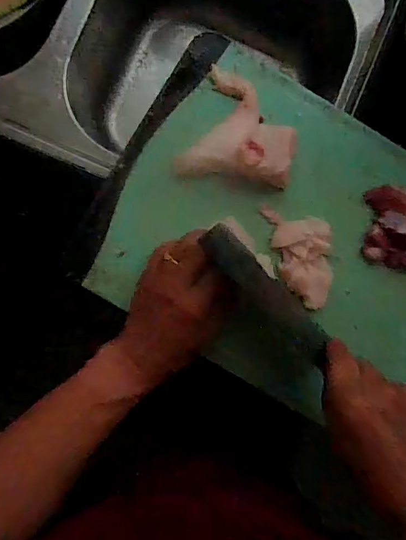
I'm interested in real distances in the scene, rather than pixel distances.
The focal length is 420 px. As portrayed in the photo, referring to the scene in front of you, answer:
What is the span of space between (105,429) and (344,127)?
376mm

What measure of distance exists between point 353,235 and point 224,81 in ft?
0.699

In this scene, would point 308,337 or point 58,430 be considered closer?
point 58,430

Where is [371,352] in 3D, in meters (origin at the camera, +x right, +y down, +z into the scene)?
(0.178, 0.083, 0.449)

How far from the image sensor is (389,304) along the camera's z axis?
0.447m

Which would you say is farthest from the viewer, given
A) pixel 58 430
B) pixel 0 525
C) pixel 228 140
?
pixel 228 140

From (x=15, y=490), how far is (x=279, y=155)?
1.156 feet

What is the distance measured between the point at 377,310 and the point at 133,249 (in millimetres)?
266

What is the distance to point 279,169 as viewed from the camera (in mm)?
400

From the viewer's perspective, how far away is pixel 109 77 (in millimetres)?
587

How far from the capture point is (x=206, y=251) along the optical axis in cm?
40.3

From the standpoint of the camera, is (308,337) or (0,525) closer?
(0,525)

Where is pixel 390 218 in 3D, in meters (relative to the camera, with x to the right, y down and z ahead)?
(0.193, -0.055, 0.421)

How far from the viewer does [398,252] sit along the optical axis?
0.434 m

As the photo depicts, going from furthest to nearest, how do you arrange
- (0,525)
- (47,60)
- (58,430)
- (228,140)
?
(47,60) → (228,140) → (58,430) → (0,525)

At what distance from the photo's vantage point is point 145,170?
1.423ft

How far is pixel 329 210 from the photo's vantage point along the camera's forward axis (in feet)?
1.472

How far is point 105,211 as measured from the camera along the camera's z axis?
1.409 feet

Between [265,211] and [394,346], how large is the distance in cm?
19.7

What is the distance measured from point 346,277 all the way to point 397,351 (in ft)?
0.303

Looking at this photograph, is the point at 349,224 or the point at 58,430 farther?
the point at 349,224

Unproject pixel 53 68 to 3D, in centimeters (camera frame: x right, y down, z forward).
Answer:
(-17.0, -23.1, 45.8)

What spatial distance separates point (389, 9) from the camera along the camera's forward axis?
17.98 inches
